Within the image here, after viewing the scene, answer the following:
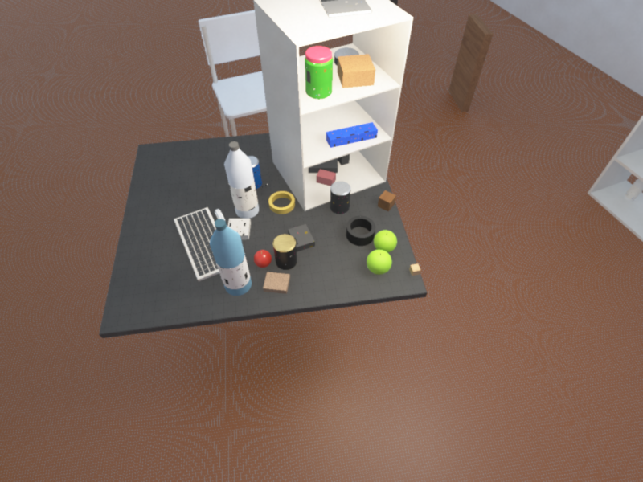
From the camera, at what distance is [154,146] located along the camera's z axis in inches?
70.99

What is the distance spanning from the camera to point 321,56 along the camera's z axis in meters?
1.186

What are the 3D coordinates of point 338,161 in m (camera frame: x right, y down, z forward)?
(0.073, -0.333, 1.729)

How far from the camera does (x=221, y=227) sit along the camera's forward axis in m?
1.112

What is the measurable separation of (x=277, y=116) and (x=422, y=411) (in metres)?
1.412

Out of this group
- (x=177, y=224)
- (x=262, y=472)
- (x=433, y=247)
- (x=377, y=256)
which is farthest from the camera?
(x=433, y=247)

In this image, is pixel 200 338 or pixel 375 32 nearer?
pixel 375 32

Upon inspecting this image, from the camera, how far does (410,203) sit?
265.4 cm

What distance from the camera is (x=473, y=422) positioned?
5.985 ft

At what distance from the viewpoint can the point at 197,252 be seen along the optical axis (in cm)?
142.2

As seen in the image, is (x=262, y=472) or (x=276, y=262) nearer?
(x=276, y=262)

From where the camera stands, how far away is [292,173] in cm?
153.6

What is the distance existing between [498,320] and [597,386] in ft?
1.654

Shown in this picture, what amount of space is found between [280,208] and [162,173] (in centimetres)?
54.8

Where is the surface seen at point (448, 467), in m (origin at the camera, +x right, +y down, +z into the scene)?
(0.529, 0.945, 1.716)

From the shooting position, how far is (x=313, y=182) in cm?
165.4

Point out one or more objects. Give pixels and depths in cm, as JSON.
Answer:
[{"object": "jar", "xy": [318, 72], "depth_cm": 120.6}, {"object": "box", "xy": [240, 226], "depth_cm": 148.4}, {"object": "block", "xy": [325, 177], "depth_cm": 161.7}]

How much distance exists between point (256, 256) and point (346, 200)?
390mm
